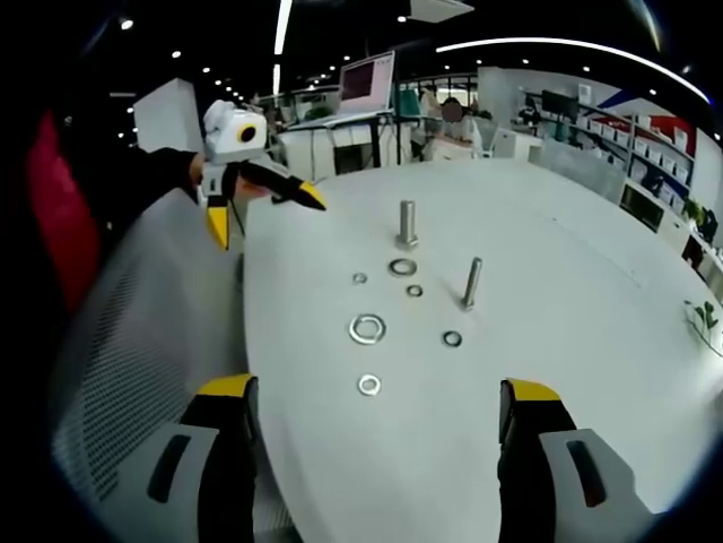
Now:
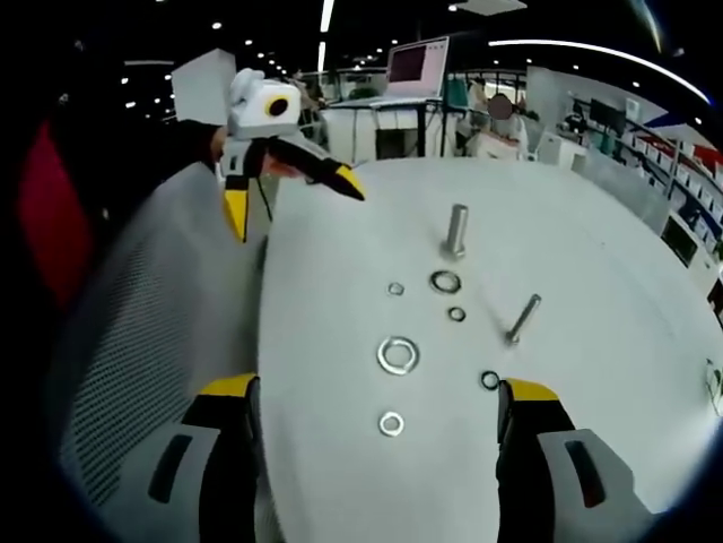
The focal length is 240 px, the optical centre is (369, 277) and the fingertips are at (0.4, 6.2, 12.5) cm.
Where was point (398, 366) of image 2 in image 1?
[369, 337]
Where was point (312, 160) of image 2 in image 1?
[278, 179]
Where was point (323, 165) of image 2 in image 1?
[288, 183]
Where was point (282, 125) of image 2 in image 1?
[252, 149]
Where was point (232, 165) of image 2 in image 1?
[212, 187]
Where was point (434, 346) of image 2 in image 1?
[398, 318]
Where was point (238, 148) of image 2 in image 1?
[216, 172]
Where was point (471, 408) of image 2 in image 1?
[439, 364]
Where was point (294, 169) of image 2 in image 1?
[264, 188]
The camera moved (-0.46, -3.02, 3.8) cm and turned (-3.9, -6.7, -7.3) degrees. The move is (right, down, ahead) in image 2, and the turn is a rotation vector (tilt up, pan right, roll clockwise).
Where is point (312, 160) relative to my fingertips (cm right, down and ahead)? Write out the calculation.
Match in image 1: (278, 179)
Lens distortion: too large to triangulate
Estimated depth ≈ 24.8 cm
Right of the camera ≈ -6.5 cm
Down from the camera ≈ -13.5 cm
From the fingertips = (right, down, depth) - fingertips = (-6.5, -13.5, 24.8) - (0.4, 6.2, 12.5) = (-6.9, -19.7, 12.3) cm
Would closing now pinch that exact spot? no
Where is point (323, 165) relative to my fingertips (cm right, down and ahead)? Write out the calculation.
Match in image 1: (288, 183)
Lens distortion: small
With the camera's turn undone = (288, 183) rotated by (3.9, 6.7, 7.3) degrees = (330, 159)
Shift in x = 330 - 323 = 7 px, too small to triangulate
Estimated depth ≈ 25.3 cm
Right of the camera ≈ -5.3 cm
Down from the camera ≈ -12.9 cm
From the fingertips = (right, down, depth) - fingertips = (-5.3, -12.9, 25.3) - (0.4, 6.2, 12.5) = (-5.7, -19.1, 12.8) cm
Would closing now pinch that exact spot? no
